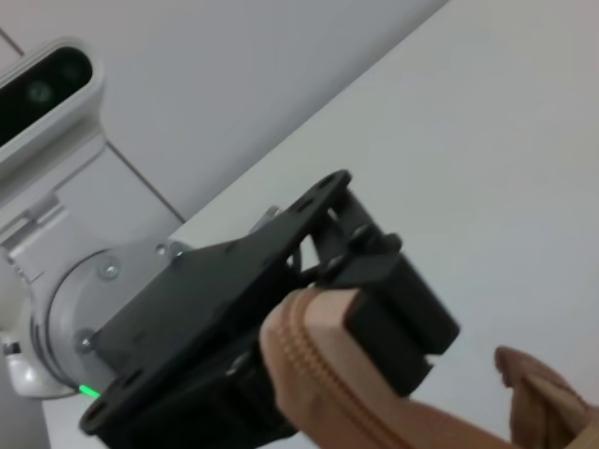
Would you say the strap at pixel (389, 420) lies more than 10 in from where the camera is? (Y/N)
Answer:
N
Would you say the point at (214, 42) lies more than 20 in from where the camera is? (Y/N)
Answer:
Y
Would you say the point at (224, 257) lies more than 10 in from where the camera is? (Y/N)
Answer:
N
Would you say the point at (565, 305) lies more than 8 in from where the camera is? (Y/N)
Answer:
Y
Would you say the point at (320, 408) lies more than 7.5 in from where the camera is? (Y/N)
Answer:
N
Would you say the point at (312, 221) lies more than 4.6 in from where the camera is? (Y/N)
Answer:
Y
